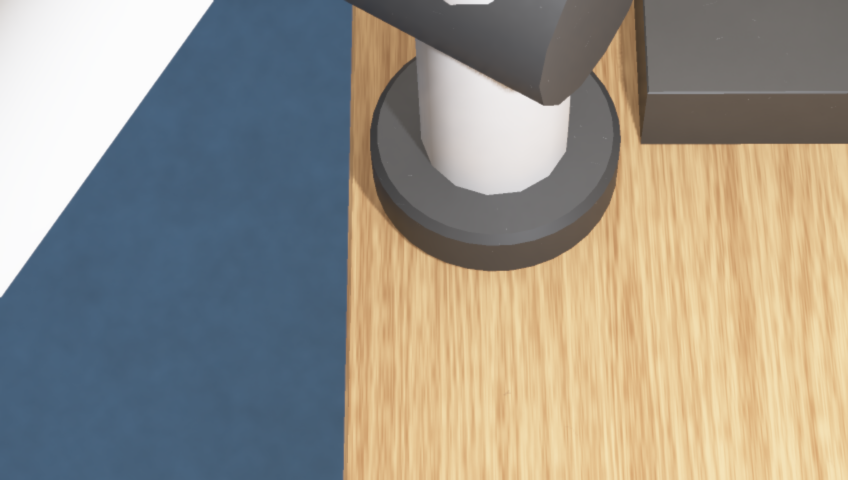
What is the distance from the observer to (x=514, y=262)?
92.7 cm

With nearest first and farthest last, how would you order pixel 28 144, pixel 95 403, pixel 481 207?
pixel 28 144
pixel 481 207
pixel 95 403

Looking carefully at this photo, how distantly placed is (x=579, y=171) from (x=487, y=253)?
61 millimetres

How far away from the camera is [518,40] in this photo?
2.515 ft

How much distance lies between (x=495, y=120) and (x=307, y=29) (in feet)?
4.168

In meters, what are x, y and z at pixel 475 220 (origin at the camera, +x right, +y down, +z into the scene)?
(0.025, -0.009, 0.913)

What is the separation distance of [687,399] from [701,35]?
0.603 ft

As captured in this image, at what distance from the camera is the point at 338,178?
2.013 meters

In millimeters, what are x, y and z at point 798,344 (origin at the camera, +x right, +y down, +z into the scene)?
(182, 51, 914)

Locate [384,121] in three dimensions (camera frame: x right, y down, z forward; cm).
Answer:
(-2.0, -5.9, 94.1)

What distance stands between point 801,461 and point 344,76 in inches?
49.29

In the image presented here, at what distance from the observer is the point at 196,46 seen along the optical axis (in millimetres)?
2101

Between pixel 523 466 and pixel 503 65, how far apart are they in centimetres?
20.9

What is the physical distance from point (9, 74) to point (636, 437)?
486mm

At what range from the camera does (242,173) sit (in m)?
2.020

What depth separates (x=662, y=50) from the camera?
0.939 m

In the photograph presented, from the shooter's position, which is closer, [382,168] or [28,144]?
[28,144]

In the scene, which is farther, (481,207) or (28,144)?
(481,207)

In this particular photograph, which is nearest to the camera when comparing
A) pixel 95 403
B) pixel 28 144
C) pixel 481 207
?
pixel 28 144

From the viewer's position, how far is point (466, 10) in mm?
773

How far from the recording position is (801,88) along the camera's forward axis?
92.6 centimetres

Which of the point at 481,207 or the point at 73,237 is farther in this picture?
the point at 73,237

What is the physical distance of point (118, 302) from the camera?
1950 mm
